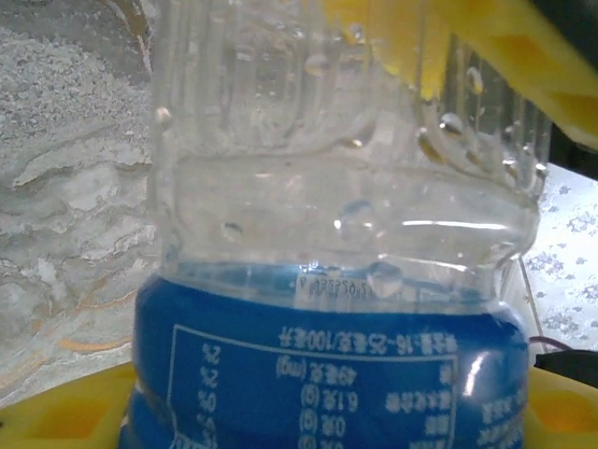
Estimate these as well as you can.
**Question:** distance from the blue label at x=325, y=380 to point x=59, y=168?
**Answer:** 153mm

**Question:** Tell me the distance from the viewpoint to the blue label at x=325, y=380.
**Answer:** 54mm

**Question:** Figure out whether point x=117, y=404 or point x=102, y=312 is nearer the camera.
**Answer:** point x=117, y=404

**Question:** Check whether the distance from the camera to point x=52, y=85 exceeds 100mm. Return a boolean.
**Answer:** true

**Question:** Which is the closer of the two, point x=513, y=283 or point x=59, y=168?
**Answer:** point x=59, y=168

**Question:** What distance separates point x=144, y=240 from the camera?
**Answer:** 187mm

